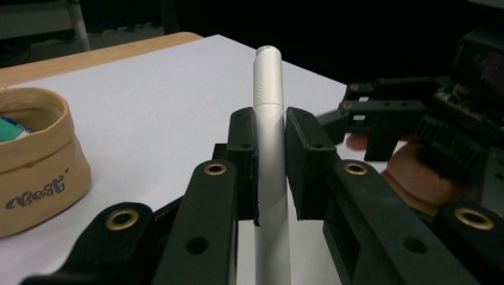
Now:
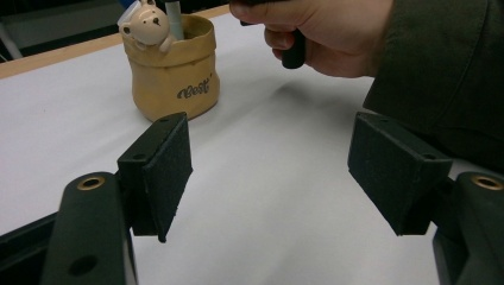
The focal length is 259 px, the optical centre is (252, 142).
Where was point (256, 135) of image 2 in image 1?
hidden
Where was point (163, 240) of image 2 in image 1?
on the gripper
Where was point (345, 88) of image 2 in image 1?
hidden
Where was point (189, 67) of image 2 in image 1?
[21, 171]
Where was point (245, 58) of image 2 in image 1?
[145, 120]
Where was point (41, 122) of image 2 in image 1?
out of view
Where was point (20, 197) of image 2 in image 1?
out of view
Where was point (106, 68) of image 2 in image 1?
out of view
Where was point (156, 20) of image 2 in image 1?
out of view
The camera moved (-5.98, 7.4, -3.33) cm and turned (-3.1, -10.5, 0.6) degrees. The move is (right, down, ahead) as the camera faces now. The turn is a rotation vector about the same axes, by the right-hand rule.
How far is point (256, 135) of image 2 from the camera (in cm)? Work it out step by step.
Match in image 1: hidden, so can't triangulate
Depth ≈ 24.0 cm
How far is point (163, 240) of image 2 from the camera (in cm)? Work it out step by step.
Match in image 1: it moves with the camera, so can't triangulate
Depth ≈ 8.2 cm
